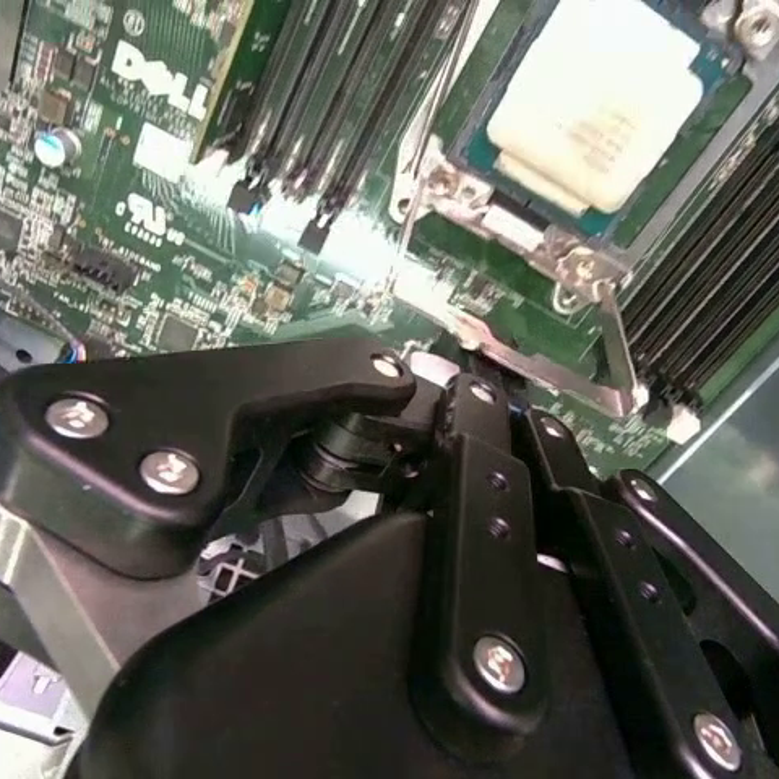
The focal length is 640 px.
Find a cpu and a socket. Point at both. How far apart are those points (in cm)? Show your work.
Cpu: at (596, 107), depth ≈ 16.1 cm
Socket: at (518, 223), depth ≈ 17.9 cm
Gap in the image plane ≈ 3.0 cm
Depth gap = 17.9 − 16.1 = 1.8 cm
Straight-line distance = √(gap in the image plane² + depth gap²) = √(3.0² + 1.8²) = 3.5 cm
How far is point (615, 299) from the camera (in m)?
0.19
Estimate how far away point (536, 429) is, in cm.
12.6
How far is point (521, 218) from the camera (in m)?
0.18
